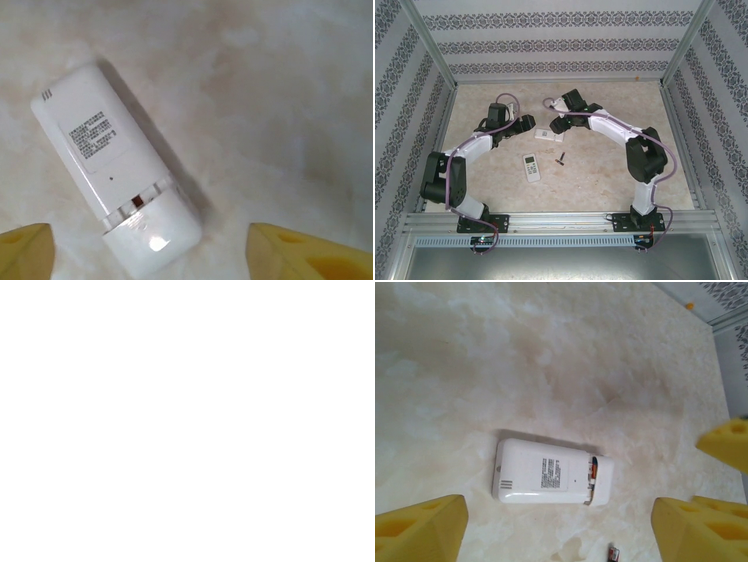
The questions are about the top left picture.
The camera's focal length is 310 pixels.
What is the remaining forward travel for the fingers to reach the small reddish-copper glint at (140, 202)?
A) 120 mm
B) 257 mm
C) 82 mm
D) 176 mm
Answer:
C
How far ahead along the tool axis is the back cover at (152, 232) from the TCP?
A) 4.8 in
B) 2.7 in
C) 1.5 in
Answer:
B
